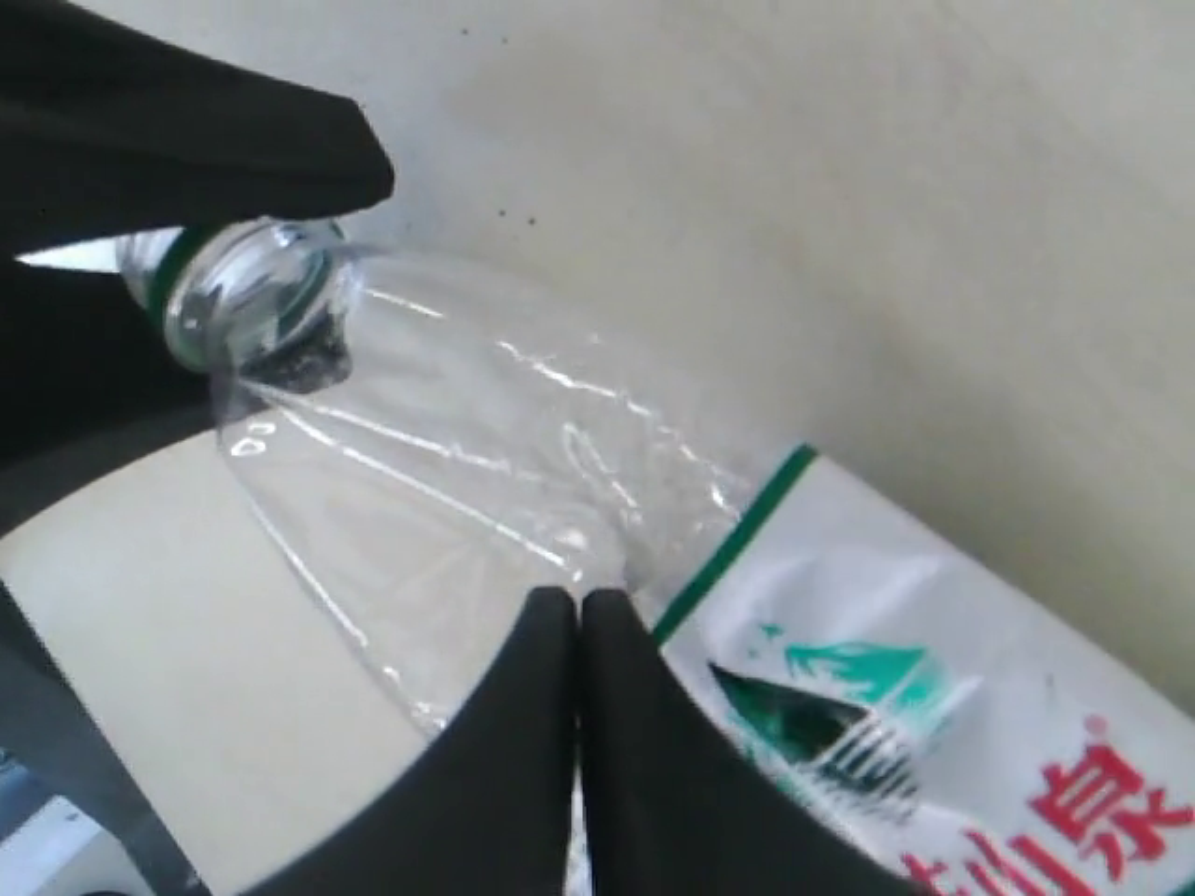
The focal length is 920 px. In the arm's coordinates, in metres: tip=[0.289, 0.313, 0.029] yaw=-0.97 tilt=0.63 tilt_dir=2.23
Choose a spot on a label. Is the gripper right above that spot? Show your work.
Label: pixel (897, 728)
Going straight down, the gripper lands at: (701, 555)
Offset right in the image ≈ 0.039 m
Offset up in the image ≈ 0.005 m (measured parallel to the ground, though from here the point appears below the landing spot)
Image right, in the arm's axes = (cos(yaw), sin(yaw)) = (cos(-0.97), sin(-0.97)) = (0.565, -0.825)
Image up, in the arm's axes = (-sin(yaw), cos(yaw)) = (0.825, 0.565)
Move = offset right × image right + offset up × image up = 0.039 × (0.565, -0.825) + 0.005 × (0.825, 0.565) = (0.026, -0.029) m
Goal = tip + move = (0.289, 0.313) + (0.026, -0.029) = (0.315, 0.284) m
Length of the move = √(0.026² + (-0.029)²) = 0.039 m
Lined up (within 0.02 m)? 0.039 ≥ 0.02, so no
